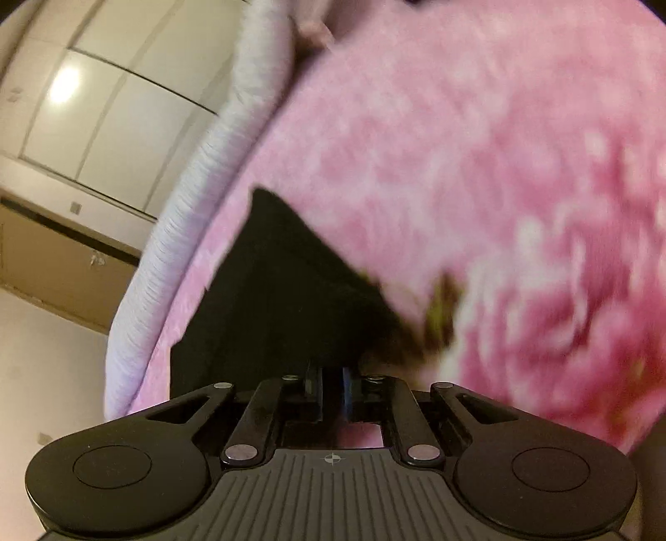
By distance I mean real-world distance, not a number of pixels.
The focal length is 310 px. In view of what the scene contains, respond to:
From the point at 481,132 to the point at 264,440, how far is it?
0.686 feet

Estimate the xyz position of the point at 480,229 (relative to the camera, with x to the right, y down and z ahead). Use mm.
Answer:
(82, -32, 148)

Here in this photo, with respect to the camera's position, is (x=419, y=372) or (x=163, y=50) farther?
(x=163, y=50)

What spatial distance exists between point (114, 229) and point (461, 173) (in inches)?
97.84

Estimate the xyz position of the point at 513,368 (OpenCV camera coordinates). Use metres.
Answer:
(0.080, 0.034, 0.112)

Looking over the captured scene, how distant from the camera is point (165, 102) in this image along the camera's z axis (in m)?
1.659

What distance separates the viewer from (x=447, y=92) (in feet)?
0.686

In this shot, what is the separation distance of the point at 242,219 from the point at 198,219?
26.7 cm

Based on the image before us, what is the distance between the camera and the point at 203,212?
0.747 metres

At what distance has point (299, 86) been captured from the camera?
2.031 ft

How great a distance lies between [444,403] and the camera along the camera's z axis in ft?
0.257

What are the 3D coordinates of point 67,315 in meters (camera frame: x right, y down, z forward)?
(-2.251, 0.227, 1.951)

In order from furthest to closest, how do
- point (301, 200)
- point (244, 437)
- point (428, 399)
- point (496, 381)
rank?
1. point (301, 200)
2. point (496, 381)
3. point (428, 399)
4. point (244, 437)

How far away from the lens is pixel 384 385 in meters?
0.096

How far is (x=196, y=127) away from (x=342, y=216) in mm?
2147

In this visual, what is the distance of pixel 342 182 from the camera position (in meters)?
0.294

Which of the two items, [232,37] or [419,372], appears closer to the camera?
[419,372]

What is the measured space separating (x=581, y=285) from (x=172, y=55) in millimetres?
2465

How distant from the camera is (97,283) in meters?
1.960

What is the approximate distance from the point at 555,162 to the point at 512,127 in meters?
0.045

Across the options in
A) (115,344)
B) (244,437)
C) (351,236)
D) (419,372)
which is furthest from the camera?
(115,344)

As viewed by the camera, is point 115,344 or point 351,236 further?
point 115,344

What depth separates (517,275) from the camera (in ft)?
0.405
